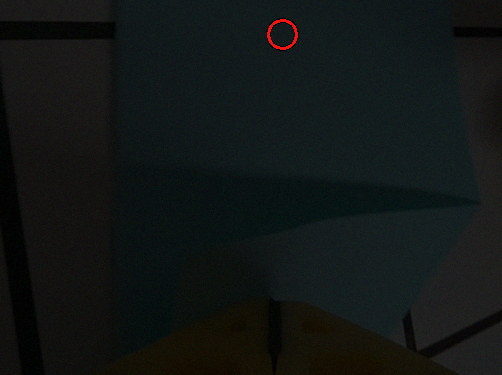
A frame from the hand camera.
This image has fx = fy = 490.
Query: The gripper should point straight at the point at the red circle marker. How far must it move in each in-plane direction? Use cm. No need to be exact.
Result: Right by 0 cm; up by 4 cm.
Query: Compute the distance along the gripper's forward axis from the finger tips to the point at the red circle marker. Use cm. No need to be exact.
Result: 6 cm.
